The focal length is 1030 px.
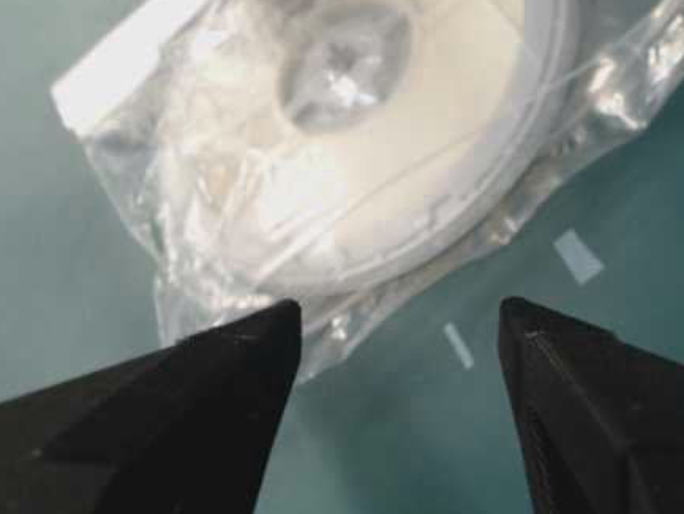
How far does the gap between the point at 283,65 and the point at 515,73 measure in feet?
0.341

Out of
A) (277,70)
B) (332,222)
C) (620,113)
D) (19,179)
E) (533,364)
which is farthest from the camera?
(19,179)

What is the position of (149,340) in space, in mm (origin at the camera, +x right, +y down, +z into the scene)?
(-74, 32, 400)

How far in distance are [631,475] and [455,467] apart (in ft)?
0.762

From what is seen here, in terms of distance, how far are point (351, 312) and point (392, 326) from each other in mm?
18

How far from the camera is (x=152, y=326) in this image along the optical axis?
40.1 cm

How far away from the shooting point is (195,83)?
1.435 feet

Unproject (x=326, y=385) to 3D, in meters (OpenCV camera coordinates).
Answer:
(-0.005, 0.043, 0.347)

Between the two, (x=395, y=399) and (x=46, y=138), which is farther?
(x=46, y=138)

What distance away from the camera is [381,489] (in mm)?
321

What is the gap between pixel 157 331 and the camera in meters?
0.399

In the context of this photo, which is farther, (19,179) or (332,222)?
(19,179)

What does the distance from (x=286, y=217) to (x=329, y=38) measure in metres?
0.075

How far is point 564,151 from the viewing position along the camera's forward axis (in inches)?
13.04

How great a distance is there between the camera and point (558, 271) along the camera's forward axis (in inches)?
12.45

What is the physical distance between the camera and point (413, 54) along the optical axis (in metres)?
0.375

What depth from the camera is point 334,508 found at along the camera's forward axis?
1.075 feet

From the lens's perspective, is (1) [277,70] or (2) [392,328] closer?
(2) [392,328]

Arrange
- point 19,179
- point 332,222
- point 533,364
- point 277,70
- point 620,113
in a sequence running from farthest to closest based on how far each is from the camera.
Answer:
point 19,179
point 277,70
point 332,222
point 620,113
point 533,364

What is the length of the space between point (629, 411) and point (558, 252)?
0.227m

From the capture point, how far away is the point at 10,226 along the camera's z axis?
1.548 feet

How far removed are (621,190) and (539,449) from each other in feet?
0.659

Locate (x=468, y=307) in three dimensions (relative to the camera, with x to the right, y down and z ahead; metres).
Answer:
(0.041, 0.016, 0.329)
